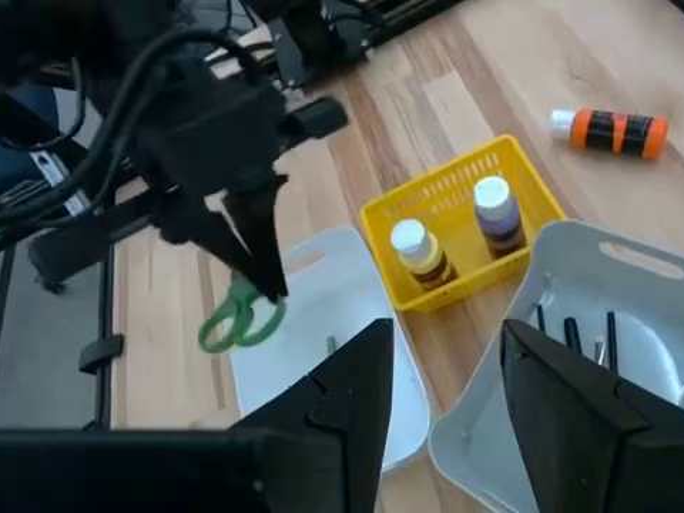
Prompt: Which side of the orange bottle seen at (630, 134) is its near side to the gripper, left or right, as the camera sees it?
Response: Left

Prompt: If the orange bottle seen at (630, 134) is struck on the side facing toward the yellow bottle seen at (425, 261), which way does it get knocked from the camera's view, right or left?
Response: Right

